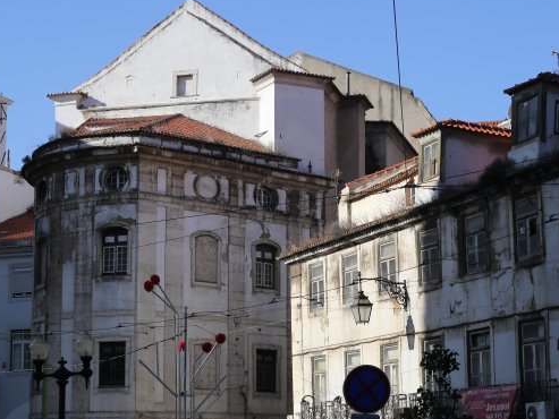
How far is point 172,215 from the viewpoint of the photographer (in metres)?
44.6

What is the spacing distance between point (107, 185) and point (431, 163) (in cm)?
1527

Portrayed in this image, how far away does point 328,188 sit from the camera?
4887 centimetres

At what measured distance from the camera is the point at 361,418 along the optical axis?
1427 centimetres

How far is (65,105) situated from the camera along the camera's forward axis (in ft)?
171

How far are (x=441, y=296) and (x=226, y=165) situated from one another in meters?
16.3

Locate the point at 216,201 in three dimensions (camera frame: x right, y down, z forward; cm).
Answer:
(-232, -31, 4571)

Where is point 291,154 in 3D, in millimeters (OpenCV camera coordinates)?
(485, -2133, 48447)

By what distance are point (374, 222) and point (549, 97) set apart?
7.00 meters

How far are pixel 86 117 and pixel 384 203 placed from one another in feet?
59.9

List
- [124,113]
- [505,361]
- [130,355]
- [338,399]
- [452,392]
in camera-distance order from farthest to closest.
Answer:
[124,113]
[130,355]
[338,399]
[505,361]
[452,392]

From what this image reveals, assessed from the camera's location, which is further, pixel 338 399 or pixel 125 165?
pixel 125 165

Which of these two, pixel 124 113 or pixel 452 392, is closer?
pixel 452 392

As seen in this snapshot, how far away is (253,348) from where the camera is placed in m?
45.8

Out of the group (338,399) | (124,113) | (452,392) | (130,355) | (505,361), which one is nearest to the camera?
(452,392)

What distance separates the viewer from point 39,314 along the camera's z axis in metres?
45.4

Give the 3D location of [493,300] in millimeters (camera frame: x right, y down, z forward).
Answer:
(5018, 2137, 29119)

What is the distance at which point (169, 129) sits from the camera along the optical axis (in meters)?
46.5

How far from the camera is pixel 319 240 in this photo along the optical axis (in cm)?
3716

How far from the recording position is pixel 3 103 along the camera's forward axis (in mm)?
70523

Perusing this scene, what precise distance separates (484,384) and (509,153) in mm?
5563

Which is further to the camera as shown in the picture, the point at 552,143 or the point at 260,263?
the point at 260,263

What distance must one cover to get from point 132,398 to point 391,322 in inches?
510
